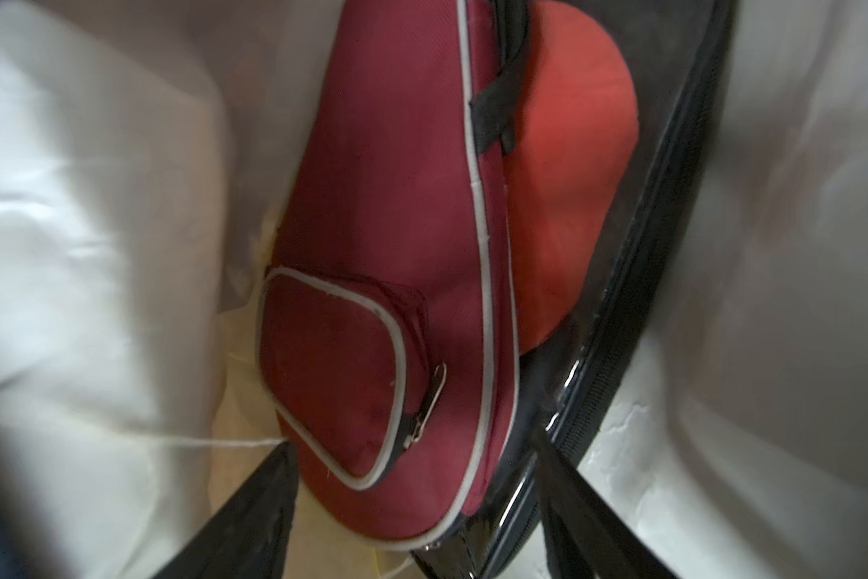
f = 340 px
### I want to know the distance between the gripper fingertips and the bag at pixel (x=390, y=348).
A) 11.5 centimetres
B) 21.9 centimetres
C) 6.0 centimetres
D) 41.7 centimetres
C)

